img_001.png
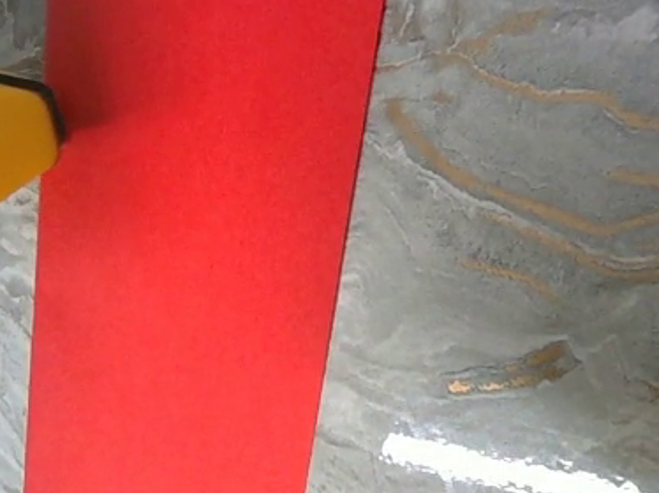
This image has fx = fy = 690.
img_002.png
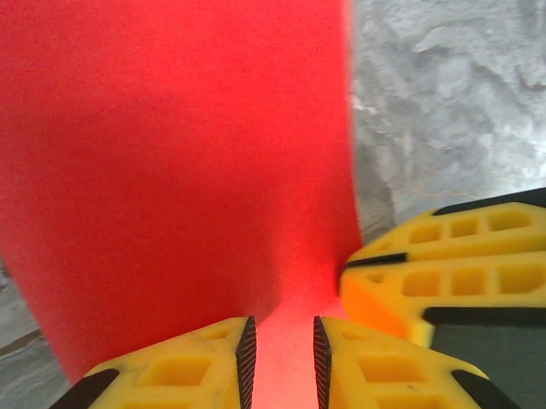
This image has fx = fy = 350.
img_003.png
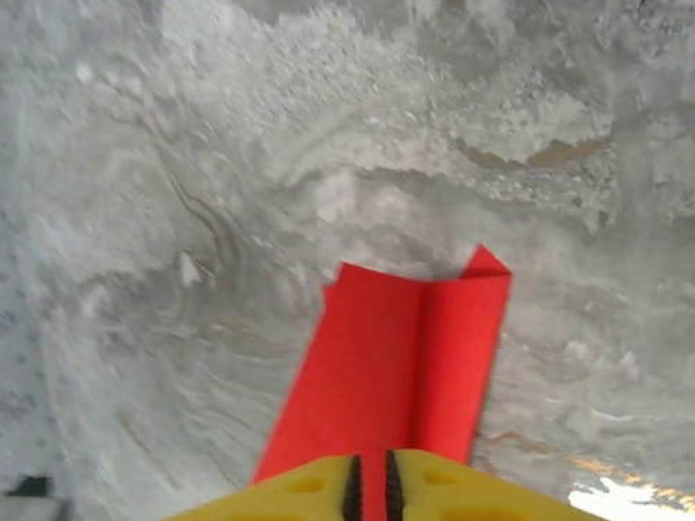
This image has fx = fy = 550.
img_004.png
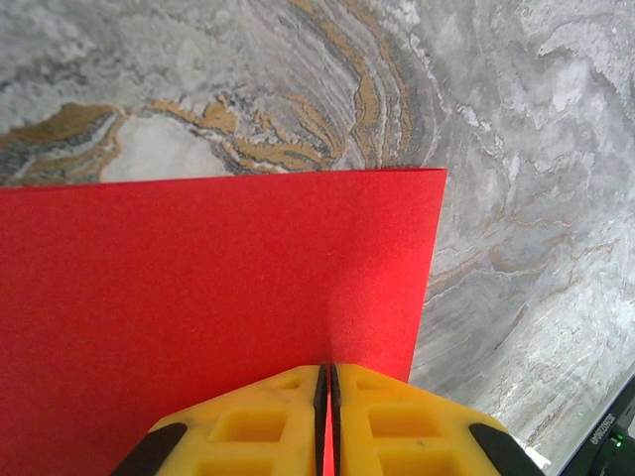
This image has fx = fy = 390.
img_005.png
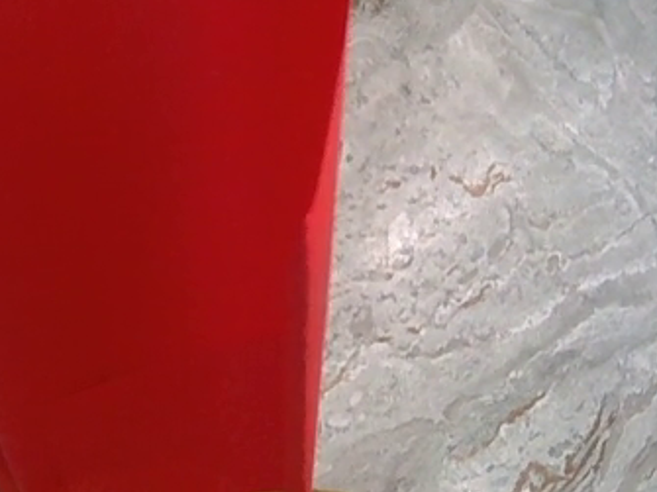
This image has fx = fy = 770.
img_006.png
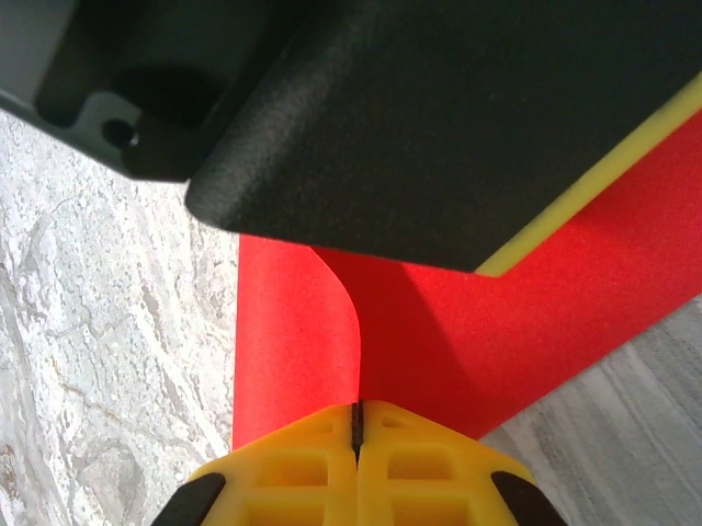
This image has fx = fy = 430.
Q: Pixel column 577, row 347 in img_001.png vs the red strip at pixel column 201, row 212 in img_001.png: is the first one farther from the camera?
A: Nope.
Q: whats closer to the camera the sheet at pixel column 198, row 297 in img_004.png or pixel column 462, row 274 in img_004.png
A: The sheet at pixel column 198, row 297 in img_004.png.
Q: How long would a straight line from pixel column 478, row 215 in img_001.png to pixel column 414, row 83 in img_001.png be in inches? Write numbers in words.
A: One inch.
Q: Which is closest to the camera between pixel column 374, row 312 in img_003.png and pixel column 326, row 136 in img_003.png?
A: Pixel column 374, row 312 in img_003.png.
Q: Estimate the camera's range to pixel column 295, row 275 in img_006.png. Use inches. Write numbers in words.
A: Four inches.
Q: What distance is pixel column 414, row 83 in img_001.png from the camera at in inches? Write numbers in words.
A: Five inches.
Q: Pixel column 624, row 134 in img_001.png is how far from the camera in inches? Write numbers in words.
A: Four inches.
